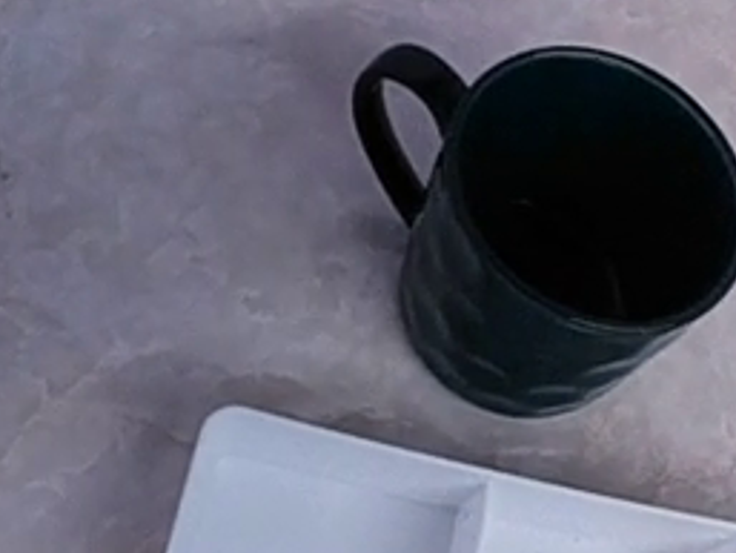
> Is pixel (x=562, y=356) or is pixel (x=67, y=53) the farther one from the camera?
pixel (x=67, y=53)
> Please give distance of pixel (x=253, y=12) from pixel (x=562, y=356). Roughly is fine. Don't use digits.
nineteen centimetres
> If I'm looking through this camera, how far away is pixel (x=84, y=239)? Roughly is fine. Don't use digits.
thirty-three centimetres
> Quick one: pixel (x=545, y=491) nearer the lens than pixel (x=253, y=12)? True or false?
true
> Need depth of pixel (x=273, y=227) from the camera. Roughly is fine. Don't use digits.
thirty-four centimetres
